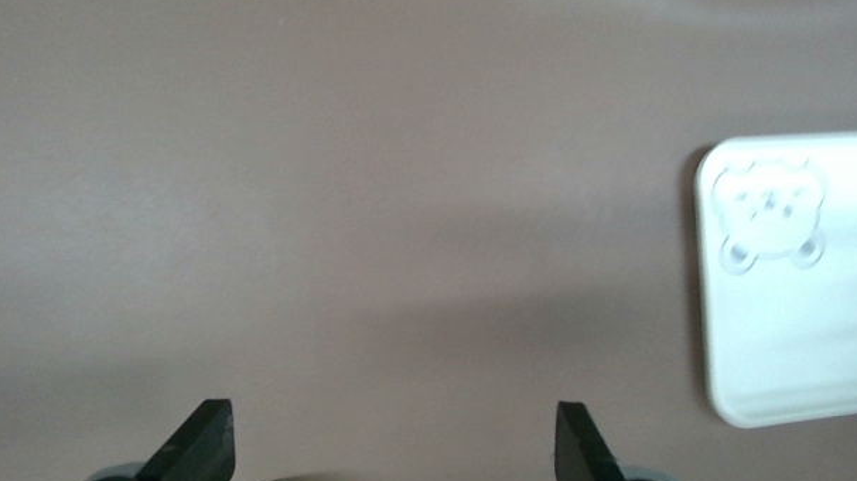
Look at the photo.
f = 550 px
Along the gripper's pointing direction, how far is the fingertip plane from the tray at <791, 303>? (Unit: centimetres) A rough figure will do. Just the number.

27

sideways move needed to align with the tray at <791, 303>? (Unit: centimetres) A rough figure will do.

right by 30

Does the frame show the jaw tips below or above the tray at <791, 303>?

below

